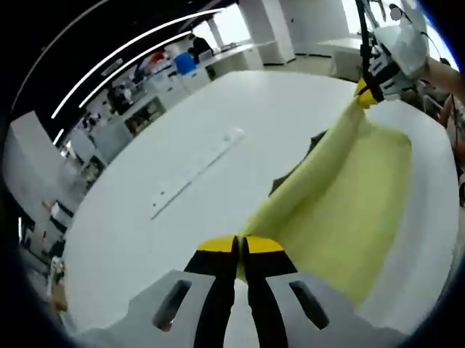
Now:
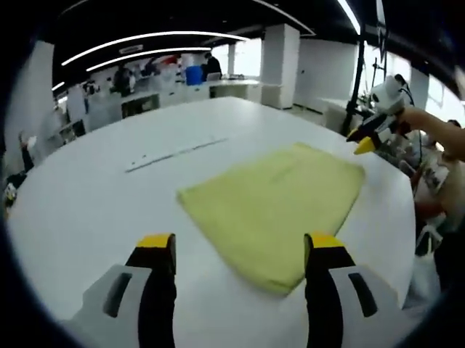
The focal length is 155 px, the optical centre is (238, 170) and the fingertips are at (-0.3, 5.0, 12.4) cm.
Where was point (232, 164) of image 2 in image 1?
[262, 176]
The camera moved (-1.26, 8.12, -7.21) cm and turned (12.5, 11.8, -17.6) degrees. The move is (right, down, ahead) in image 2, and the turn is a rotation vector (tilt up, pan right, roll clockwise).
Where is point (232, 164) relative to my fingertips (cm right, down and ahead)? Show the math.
Same point in image 1: (262, 176)
Lens distortion: small
With the camera's turn undone = (262, 176) rotated by (-12.5, -11.8, 17.6) degrees = (222, 212)
Disparity in y = 212 - 164 = 48 px
Pixels from centre = 212 - 170 = 42 px
Depth = (focal length * move down - pixels from centre * move ahead) / disparity = (155 * 8.12 - 42 * (-7.21)) / 48 = (1258.6 - (-302.82)) / 48 = 1561.42 / 48 = 32.5 cm
Right of the camera = (x - centre x) * depth / focal length = (232 - 238) * 32.5 / 155 = -1.3 cm
Down from the camera = (y - centre y) * depth / focal length = (164 - 170) * 32.5 / 155 = -1.3 cm
Offset = (right, down, depth) - fingertips = (-1.3, -1.3, 32.5) - (-0.3, 5.0, 12.4) = (-1.0, -6.3, 20.1) cm
Is that point where the fingertips would close? no
